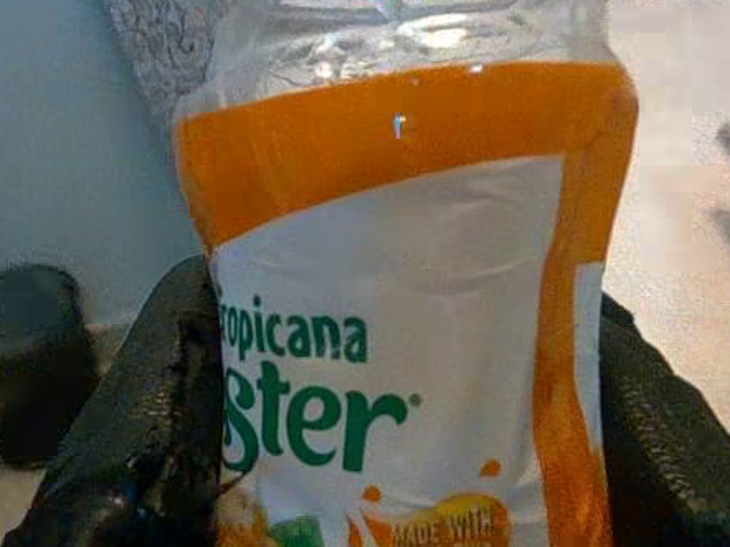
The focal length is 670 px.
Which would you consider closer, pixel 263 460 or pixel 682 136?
pixel 263 460

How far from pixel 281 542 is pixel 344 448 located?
0.01 metres

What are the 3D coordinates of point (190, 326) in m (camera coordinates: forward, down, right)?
(0.074, 0.006, -0.019)

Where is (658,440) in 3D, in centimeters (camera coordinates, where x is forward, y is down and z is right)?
(6.5, 1.5, 2.7)

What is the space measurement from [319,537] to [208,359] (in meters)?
0.02

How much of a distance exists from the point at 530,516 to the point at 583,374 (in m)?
0.01

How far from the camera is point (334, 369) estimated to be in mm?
61

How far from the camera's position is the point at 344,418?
0.06 m

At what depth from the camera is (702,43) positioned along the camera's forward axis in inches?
27.64

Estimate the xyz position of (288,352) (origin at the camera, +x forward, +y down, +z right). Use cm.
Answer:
(6.2, 0.7, -0.7)

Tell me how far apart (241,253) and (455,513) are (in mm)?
31

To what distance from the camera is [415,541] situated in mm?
62

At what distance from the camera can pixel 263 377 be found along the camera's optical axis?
6.3 centimetres

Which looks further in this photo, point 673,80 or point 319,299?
point 673,80

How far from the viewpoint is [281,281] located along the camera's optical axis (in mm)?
61

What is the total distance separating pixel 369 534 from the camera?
0.06 metres

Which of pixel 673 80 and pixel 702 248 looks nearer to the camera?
pixel 702 248

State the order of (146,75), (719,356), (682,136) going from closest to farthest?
1. (719,356)
2. (682,136)
3. (146,75)

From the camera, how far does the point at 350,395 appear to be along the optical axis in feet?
0.20

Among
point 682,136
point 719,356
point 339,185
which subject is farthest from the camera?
point 682,136

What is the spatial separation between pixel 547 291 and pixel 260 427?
3.0 centimetres

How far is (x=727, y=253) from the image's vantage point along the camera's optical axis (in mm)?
416
